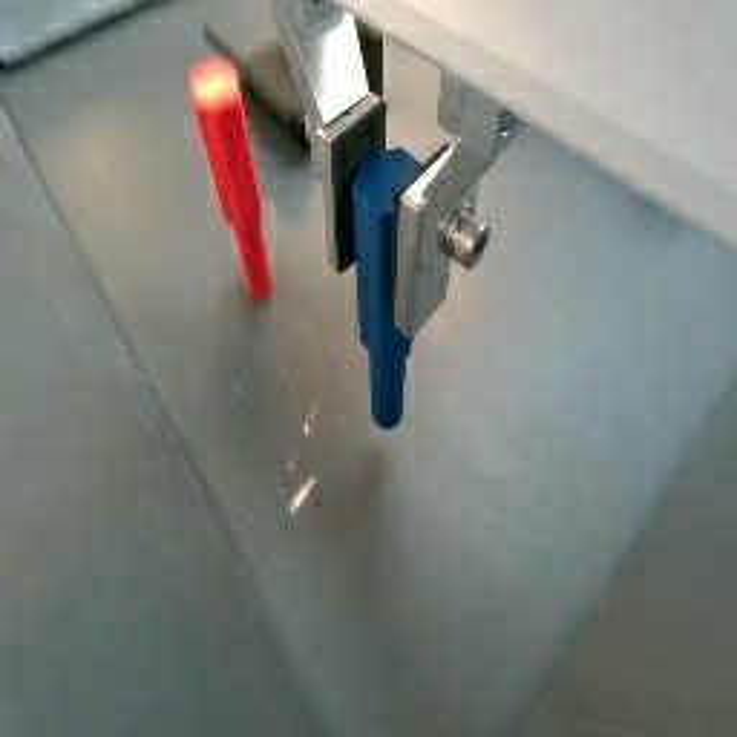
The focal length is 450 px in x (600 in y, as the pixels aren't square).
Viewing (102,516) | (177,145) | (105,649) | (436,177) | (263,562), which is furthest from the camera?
(177,145)

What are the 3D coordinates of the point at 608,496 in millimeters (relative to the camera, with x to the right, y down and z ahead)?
(121, 47, 217)

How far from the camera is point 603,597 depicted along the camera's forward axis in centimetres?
19.0

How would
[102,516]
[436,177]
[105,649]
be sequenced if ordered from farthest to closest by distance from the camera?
[102,516] → [105,649] → [436,177]

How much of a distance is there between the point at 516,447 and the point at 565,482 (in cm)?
2.6

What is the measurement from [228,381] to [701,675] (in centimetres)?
22.7

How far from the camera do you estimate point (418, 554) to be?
0.208 m

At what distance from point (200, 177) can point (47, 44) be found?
0.761 ft

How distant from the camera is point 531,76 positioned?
68 mm

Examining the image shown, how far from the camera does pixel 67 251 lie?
281 millimetres

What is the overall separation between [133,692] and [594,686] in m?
0.162

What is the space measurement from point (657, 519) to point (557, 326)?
3.74 inches

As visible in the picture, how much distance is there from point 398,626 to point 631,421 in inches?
5.77

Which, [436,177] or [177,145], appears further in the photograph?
[177,145]

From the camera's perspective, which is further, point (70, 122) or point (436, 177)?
point (70, 122)

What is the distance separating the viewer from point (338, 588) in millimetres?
203

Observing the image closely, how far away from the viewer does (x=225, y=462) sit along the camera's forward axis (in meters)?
0.232

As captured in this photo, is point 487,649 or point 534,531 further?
point 534,531

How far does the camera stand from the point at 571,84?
0.064 metres

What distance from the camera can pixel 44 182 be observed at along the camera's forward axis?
339 millimetres

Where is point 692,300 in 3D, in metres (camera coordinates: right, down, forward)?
(0.200, -0.030, 0.268)

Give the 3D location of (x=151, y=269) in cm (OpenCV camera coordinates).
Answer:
(-13.8, -4.9, 29.6)

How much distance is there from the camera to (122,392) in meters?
0.230
